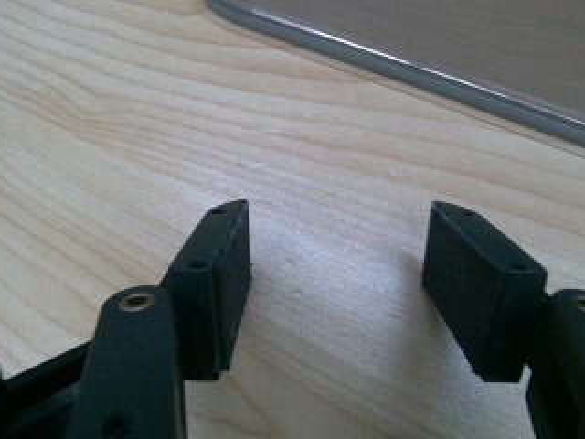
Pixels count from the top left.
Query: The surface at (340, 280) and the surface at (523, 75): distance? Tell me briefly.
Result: They're about 10.6 centimeters apart.
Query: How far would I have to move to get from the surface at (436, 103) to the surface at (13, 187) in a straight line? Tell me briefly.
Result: Straight line: 14.2 centimeters.
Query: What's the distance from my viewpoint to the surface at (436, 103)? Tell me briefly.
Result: About 13.9 centimeters.
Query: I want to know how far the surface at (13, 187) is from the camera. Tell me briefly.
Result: Approximately 12.6 centimeters.
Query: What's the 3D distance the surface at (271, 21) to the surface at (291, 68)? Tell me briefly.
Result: Somewhere around 2.7 centimeters.
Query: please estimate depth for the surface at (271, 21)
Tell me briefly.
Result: It's roughly 16.1 centimeters from the lens.
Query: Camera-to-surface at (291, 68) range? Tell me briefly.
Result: The surface at (291, 68) sits about 15.0 centimeters away.
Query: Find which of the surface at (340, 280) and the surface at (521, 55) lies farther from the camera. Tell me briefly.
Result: That would be the surface at (521, 55).
